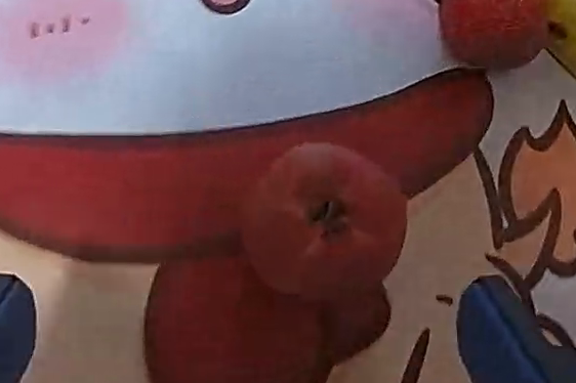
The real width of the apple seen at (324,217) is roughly 34 millimeters.
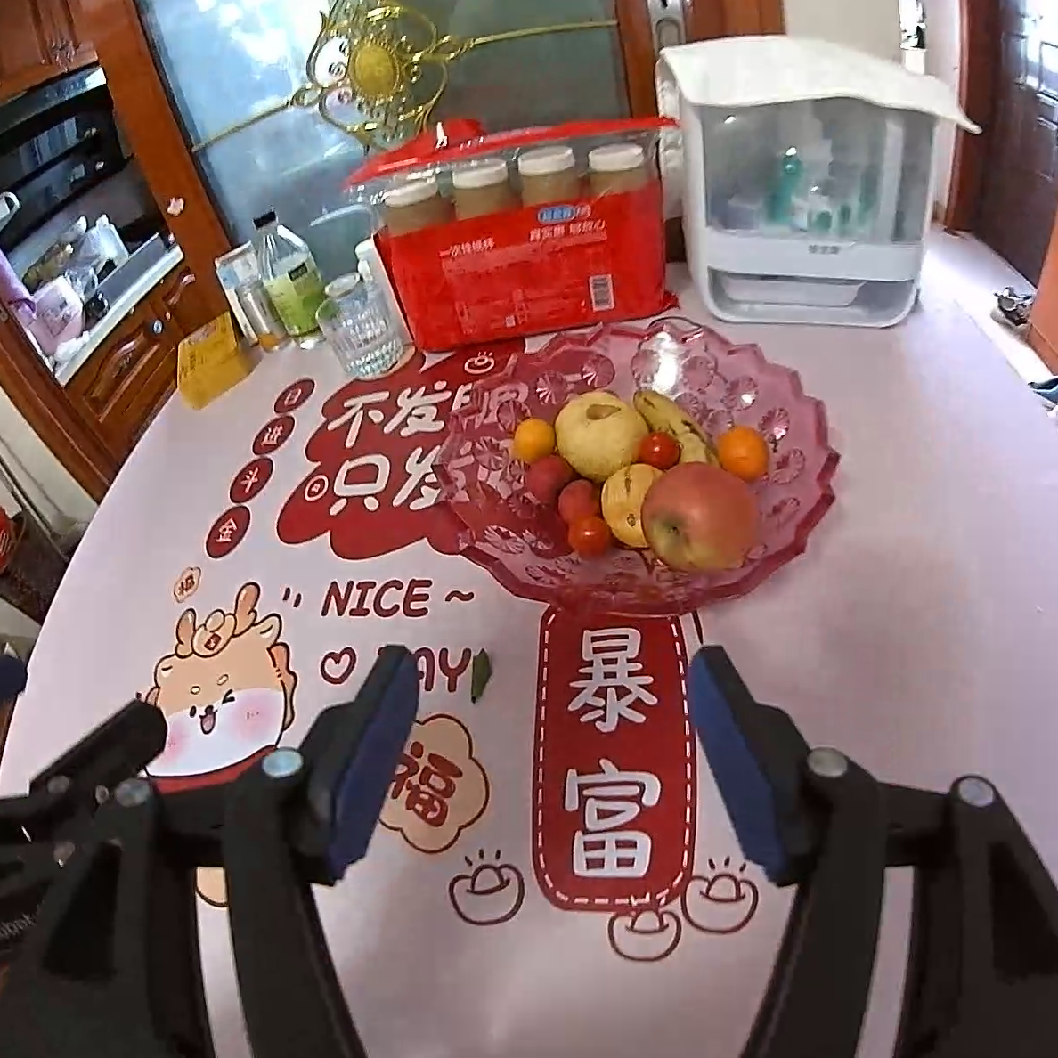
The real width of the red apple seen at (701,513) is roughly 68 millimeters.
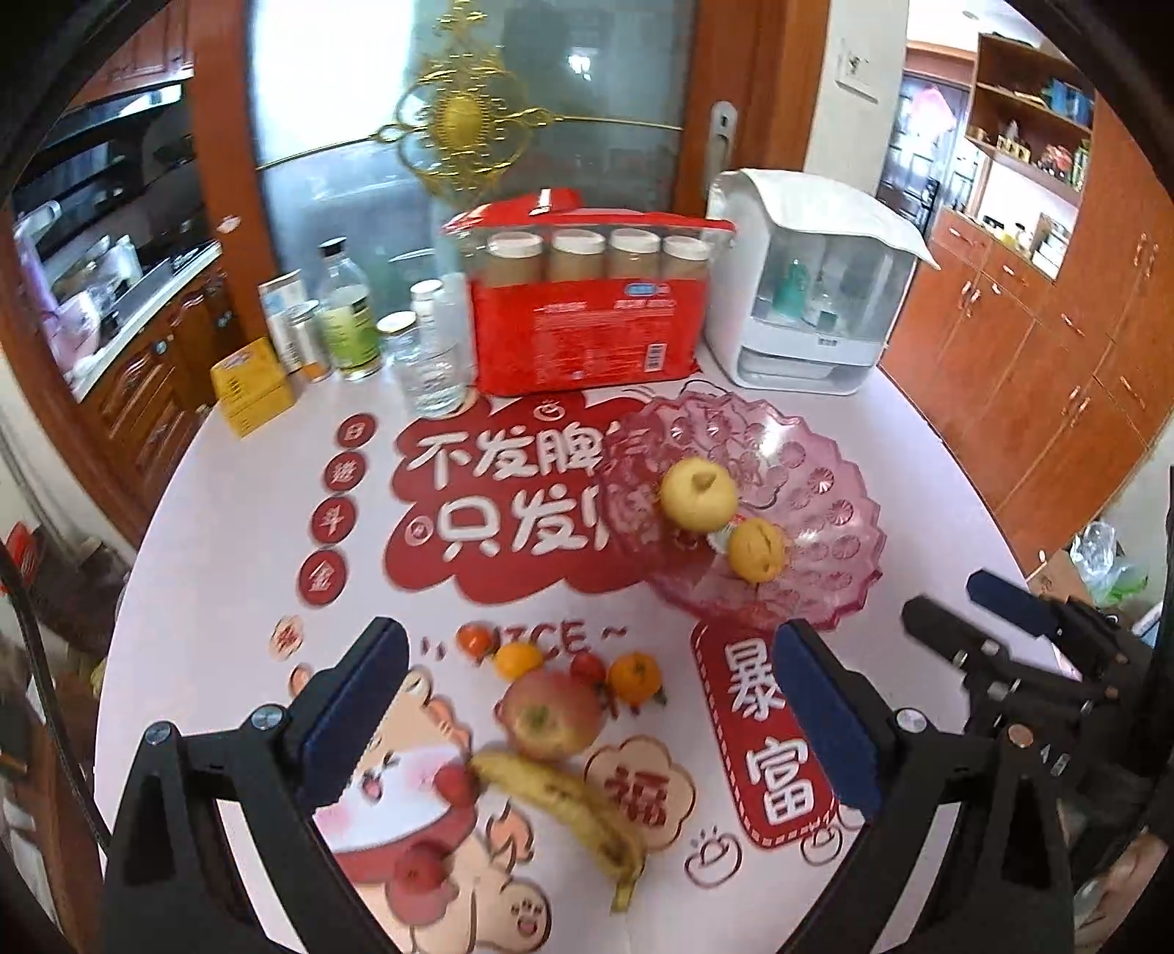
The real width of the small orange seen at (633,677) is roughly 37 millimeters.
